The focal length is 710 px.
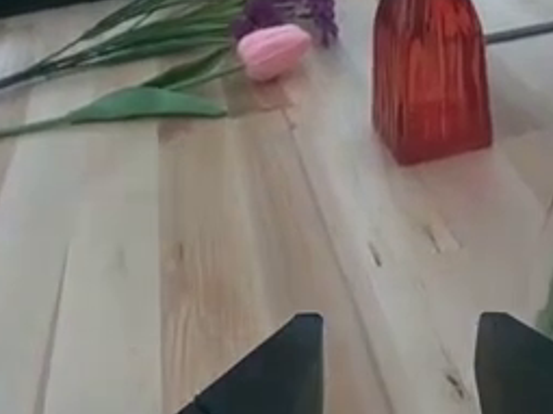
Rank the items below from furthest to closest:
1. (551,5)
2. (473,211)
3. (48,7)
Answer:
(48,7), (551,5), (473,211)

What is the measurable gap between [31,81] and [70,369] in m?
0.305

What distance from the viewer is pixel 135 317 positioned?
0.971ft

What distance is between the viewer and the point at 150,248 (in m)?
0.333

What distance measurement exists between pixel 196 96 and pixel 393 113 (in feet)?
0.506

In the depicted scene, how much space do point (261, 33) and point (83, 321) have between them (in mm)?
237

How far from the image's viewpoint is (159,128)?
0.432 m

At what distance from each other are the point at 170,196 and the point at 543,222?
0.184 m

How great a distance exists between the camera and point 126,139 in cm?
42.8

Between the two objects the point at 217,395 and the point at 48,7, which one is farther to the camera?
the point at 48,7

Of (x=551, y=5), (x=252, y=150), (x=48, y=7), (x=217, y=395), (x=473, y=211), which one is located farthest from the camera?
(x=48, y=7)

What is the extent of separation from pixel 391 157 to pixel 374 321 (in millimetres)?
122

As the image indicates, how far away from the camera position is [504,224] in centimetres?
30.7

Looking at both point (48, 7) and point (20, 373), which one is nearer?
point (20, 373)

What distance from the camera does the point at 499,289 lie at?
274 mm

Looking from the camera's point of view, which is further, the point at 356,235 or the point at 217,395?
the point at 356,235

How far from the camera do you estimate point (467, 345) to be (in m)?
0.253

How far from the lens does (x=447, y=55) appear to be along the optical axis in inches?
13.19

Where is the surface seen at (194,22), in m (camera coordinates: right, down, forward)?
(-0.060, -0.136, 0.528)

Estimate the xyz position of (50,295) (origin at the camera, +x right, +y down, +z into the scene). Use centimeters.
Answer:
(-9.8, 3.9, 31.6)

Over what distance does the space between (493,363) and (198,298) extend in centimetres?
21.6

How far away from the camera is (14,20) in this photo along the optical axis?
0.650 m

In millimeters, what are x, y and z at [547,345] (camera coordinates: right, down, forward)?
(36, 18, 89)
